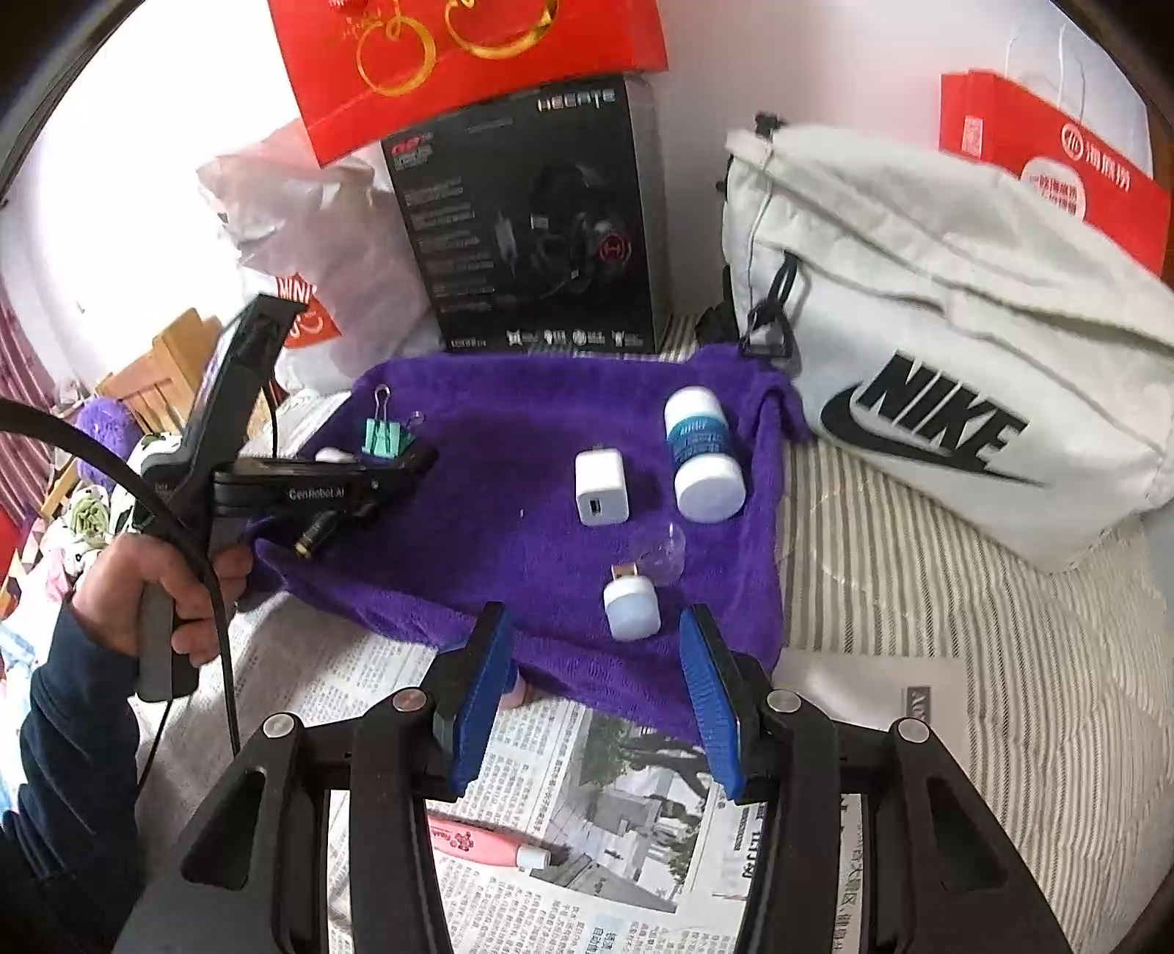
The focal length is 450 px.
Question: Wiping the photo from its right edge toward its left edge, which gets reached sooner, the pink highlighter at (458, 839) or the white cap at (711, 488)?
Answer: the white cap

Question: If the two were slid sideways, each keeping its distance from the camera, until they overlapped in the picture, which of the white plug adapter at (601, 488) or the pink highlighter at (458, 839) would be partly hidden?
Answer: the white plug adapter

